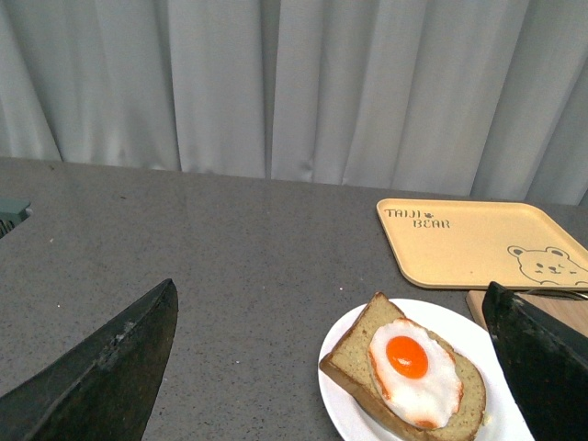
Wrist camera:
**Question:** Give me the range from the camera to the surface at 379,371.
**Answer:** It's roughly 13.0 in from the lens.

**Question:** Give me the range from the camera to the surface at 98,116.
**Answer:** It's roughly 28.1 in from the lens.

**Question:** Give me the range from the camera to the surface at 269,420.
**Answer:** It's roughly 12.8 in from the lens.

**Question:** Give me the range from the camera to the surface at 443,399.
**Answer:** It's roughly 12.5 in from the lens.

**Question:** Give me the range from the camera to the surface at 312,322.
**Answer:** It's roughly 16.8 in from the lens.

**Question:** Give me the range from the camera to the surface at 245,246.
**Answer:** It's roughly 21.6 in from the lens.

